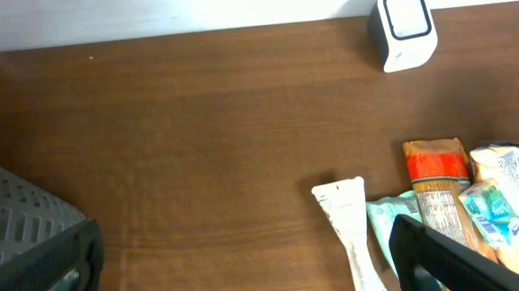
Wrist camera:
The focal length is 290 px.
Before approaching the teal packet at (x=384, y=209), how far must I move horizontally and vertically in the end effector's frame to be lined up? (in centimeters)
Right 20.0 cm; down 22.2 cm
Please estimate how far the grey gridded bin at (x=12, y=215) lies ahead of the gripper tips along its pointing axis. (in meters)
0.139 m
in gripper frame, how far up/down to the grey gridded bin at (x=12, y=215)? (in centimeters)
Down 12.1 cm
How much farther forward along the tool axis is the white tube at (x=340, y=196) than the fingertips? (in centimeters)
27.4 cm
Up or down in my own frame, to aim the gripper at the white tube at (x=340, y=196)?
Down
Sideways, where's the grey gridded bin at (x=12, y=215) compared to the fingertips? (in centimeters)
Left 22.4 cm
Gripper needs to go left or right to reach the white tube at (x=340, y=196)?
Right
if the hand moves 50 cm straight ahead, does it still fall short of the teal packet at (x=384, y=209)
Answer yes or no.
No
